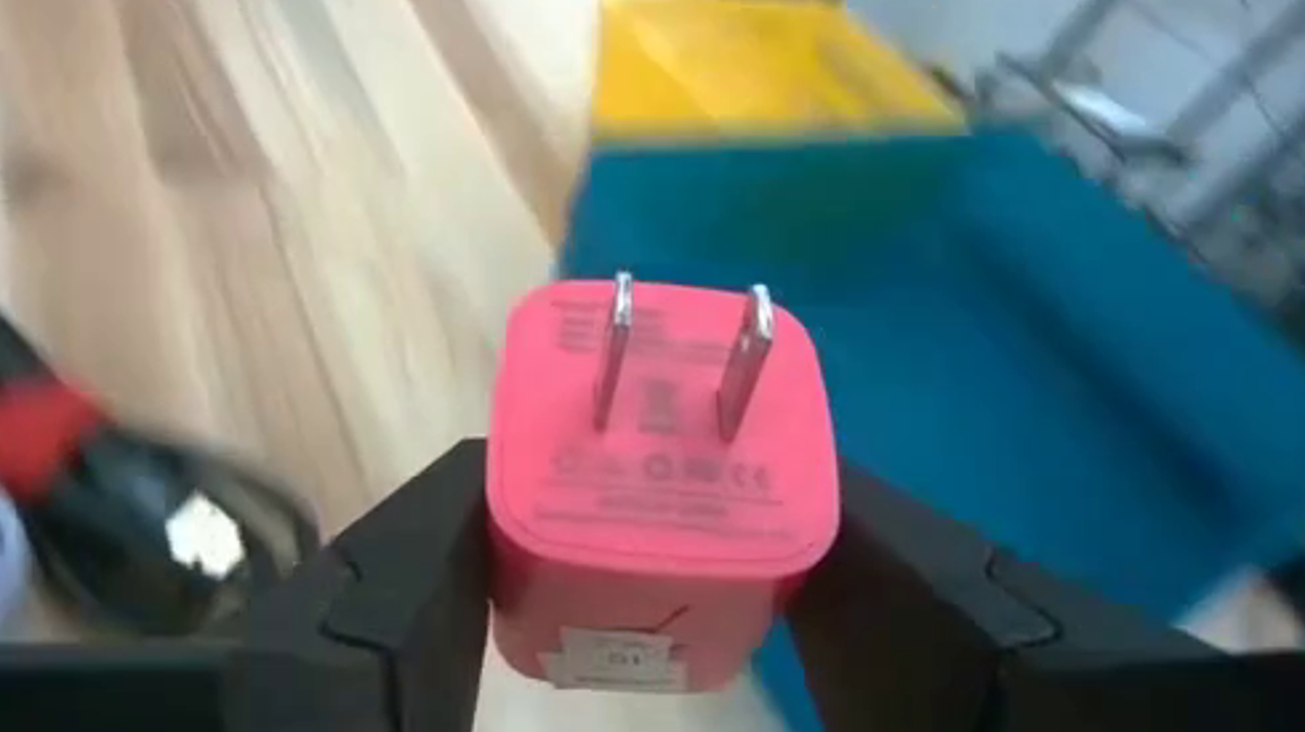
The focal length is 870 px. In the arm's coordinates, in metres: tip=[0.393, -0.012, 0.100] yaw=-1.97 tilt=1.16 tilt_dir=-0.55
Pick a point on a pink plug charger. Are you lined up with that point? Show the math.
Pink plug charger: at (661, 504)
Spot straight below the gripper: (635, 472)
Error right in the picture: about -0.006 m, after correcting for the viewing angle (in raw pixels, the point is right of the landing spot)
Error up in the picture: about -0.019 m
Picture right, in the arm's axes = (cos(yaw), sin(yaw)) = (cos(-1.97), sin(-1.97)) = (-0.389, -0.921)
Picture up, in the arm's axes = (-sin(yaw), cos(yaw)) = (0.921, -0.389)
Move = error right * picture right + error up * picture up = -0.006 * (-0.389, -0.921) + (-0.019) * (0.921, -0.389) = (-0.015, 0.013) m
Target = tip + move = (0.393, -0.012) + (-0.015, 0.013) = (0.378, 0.001) m
Length of the move = sqrt((-0.015)^2 + 0.013^2) = 0.01985 m
Lined up (within 0.02 m)? 0.01985 < 0.02, so yes
